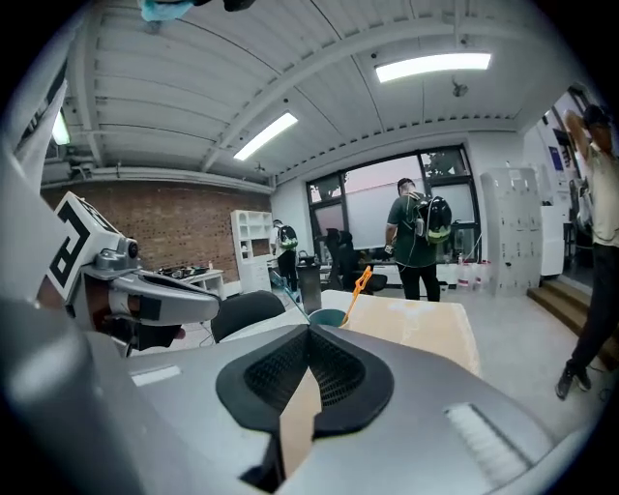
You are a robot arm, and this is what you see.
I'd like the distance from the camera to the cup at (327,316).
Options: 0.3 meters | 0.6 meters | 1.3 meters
0.3 meters
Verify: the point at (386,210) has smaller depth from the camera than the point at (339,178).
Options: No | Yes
Yes
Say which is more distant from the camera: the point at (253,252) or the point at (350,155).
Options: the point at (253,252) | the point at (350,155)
the point at (253,252)
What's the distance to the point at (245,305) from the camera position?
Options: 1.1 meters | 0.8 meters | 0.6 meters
0.8 meters
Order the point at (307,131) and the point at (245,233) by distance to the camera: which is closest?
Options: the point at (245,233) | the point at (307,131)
the point at (307,131)
